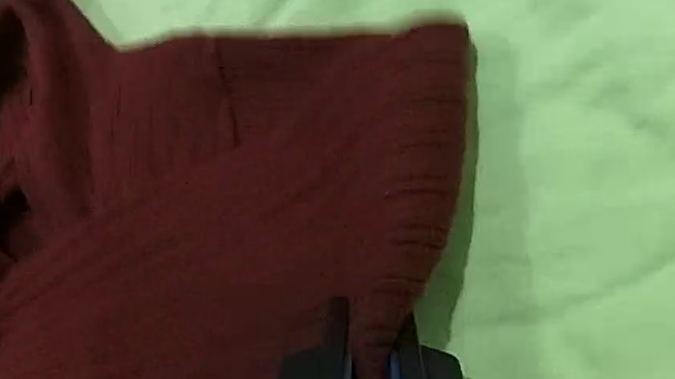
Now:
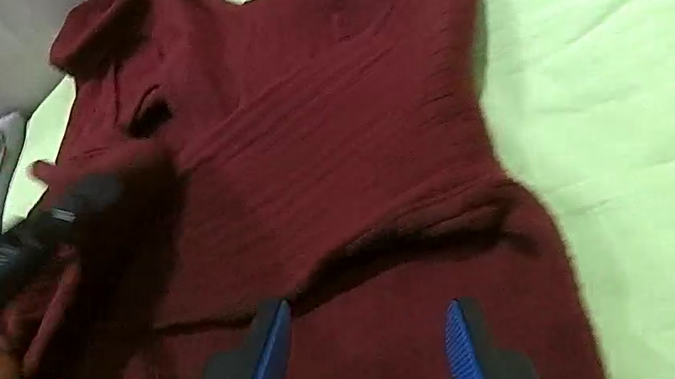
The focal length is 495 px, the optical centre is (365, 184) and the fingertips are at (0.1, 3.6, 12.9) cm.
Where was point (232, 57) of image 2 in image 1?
[95, 140]
